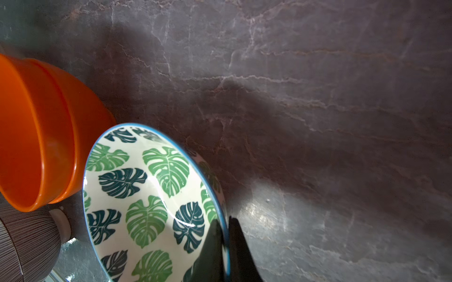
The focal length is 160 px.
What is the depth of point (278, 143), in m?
0.122
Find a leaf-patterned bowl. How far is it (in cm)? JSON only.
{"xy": [154, 197], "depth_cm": 14.5}
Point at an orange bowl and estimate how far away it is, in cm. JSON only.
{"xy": [36, 140], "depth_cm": 9.9}
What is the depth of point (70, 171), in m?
0.119
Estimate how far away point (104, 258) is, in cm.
11.9
